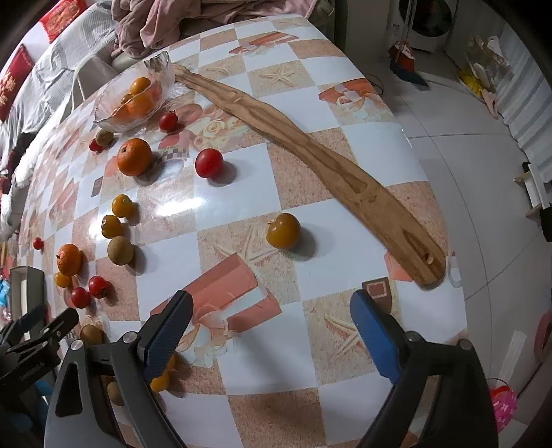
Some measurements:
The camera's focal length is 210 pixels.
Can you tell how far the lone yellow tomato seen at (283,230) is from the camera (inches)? 5.0 inches
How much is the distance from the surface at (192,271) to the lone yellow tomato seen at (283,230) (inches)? 2.9 inches
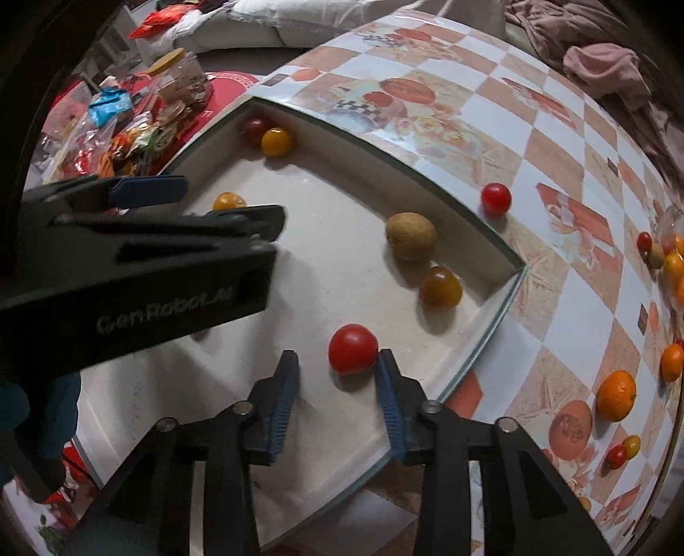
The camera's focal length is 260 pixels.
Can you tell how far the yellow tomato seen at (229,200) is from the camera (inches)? 5.5 inches
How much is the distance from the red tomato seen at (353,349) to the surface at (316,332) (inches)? 1.1 inches
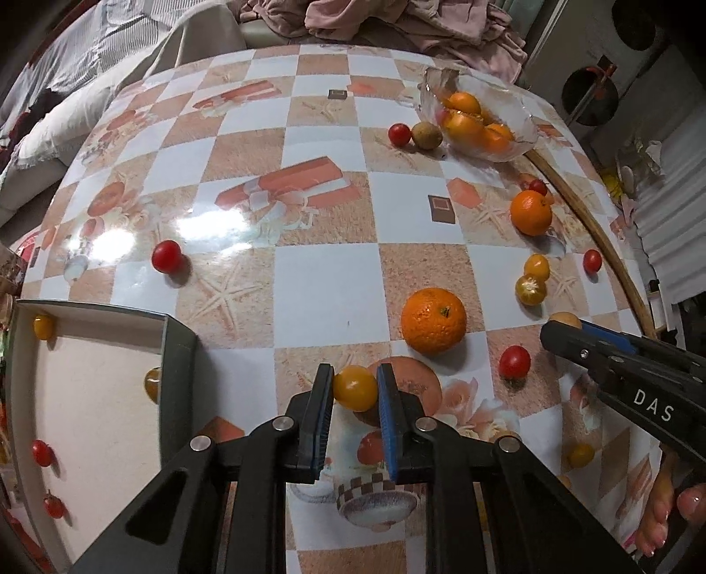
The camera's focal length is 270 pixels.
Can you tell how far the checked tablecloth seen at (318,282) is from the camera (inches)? 6.3 inches
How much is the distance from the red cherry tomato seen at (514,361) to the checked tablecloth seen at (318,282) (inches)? 5.0 inches
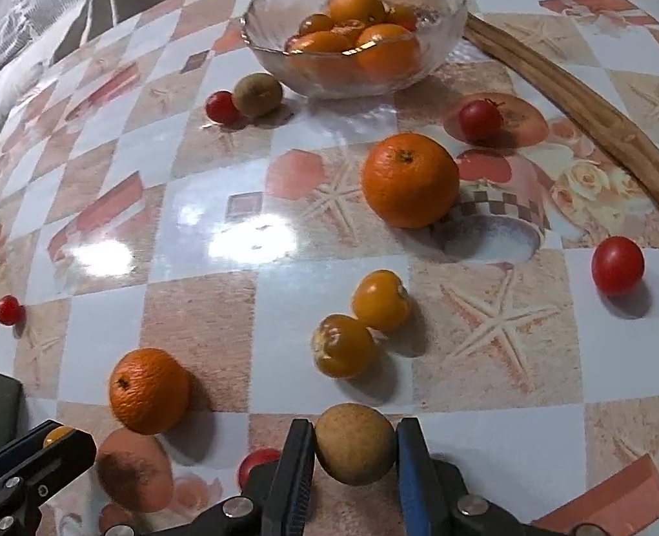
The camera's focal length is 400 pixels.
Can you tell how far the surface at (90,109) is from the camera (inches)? 11.9 inches
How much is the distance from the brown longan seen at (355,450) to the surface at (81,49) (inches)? 22.1 inches
